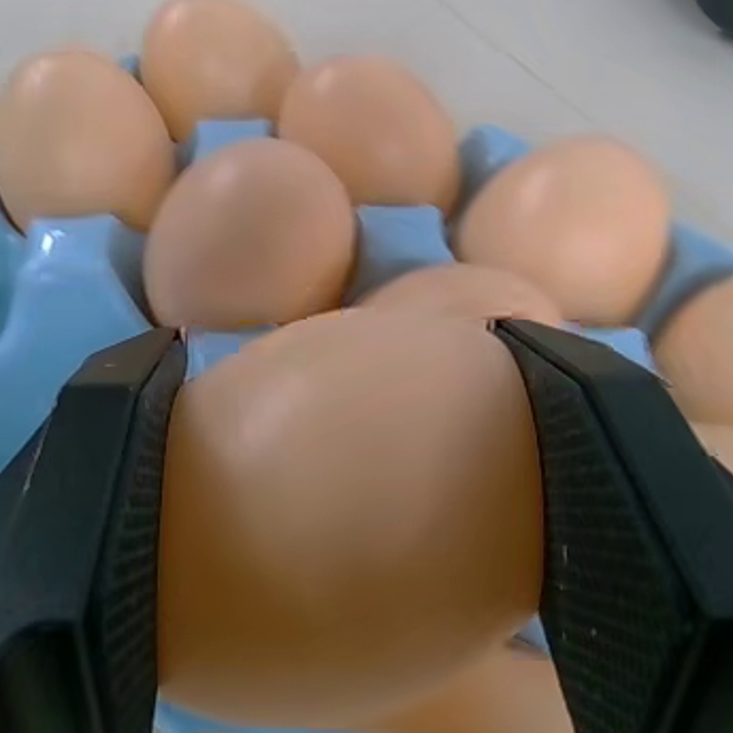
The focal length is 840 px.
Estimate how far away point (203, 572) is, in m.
0.075
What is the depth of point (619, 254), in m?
0.175
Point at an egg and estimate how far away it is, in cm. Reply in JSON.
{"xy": [352, 510], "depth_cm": 7.5}
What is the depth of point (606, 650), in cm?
6.7
